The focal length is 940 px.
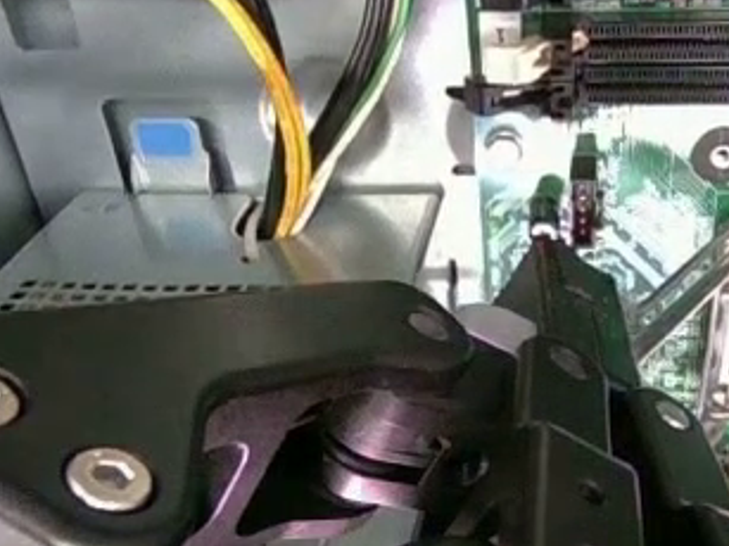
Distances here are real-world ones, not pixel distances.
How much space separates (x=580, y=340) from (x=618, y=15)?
70 mm

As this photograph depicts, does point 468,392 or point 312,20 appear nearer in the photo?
point 468,392

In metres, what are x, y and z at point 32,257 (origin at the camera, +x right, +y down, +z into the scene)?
(-0.068, -0.003, 0.207)

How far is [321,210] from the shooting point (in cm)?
21.1

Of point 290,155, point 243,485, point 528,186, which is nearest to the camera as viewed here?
point 243,485

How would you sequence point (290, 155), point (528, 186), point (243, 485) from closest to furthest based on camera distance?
point (243, 485), point (290, 155), point (528, 186)

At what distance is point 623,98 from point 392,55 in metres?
0.04

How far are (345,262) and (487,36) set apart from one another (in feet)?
0.17

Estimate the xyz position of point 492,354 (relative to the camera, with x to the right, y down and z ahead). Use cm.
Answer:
(1.7, 1.1, 12.6)

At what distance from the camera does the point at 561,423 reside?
10.7cm

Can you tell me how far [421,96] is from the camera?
20.2 centimetres

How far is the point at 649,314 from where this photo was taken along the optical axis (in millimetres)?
202

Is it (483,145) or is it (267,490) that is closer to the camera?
(267,490)

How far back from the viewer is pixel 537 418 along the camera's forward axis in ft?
0.35

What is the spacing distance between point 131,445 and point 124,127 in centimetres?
15.6

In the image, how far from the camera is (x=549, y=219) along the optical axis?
197 millimetres

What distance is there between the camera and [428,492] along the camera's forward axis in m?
0.11

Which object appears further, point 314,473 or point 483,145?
point 483,145

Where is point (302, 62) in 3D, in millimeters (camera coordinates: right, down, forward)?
(-12, -44, 206)

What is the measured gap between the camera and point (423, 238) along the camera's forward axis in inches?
7.72

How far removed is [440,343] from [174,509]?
1.87 inches

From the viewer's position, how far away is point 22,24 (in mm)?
216
